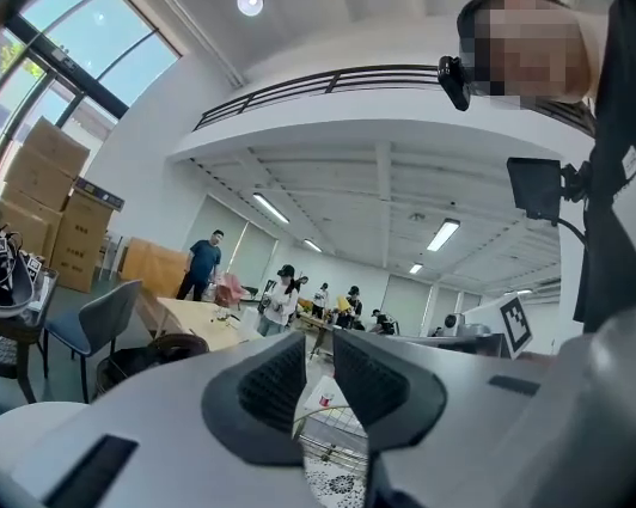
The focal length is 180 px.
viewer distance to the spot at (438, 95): 0.92 m
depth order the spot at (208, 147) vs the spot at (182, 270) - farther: the spot at (182, 270)
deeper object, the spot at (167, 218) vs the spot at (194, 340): the spot at (167, 218)
